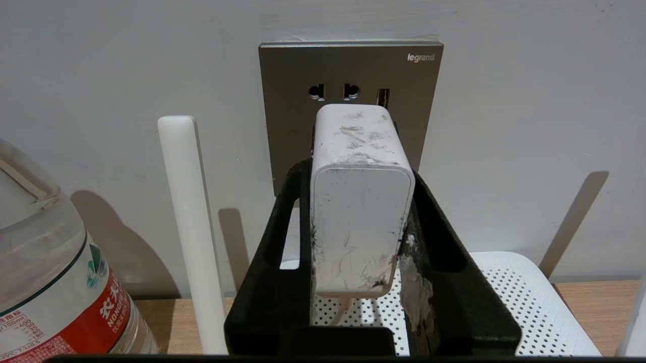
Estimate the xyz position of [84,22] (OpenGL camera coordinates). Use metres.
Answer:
(-0.110, 0.074, -0.146)

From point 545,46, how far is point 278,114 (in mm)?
137

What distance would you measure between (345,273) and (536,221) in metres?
0.192

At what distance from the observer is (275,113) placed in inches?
6.44

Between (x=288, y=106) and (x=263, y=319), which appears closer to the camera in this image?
(x=263, y=319)

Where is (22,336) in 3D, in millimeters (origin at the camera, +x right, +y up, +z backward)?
(-118, -59, -125)

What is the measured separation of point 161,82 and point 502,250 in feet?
0.841

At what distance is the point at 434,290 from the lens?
0.239 feet

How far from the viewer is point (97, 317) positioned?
0.150m

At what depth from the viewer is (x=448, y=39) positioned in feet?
0.515

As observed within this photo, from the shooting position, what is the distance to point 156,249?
0.756 feet

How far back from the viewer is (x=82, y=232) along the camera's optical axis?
14.3cm

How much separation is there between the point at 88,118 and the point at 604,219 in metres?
0.342

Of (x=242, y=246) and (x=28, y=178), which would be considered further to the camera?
(x=242, y=246)

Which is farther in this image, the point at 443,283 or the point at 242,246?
the point at 242,246

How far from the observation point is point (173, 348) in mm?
224

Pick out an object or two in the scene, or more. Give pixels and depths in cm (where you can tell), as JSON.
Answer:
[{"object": "grey wall socket", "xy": [348, 70], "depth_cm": 15.4}, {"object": "adapter", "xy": [360, 201]}]

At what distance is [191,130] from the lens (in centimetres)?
12.3
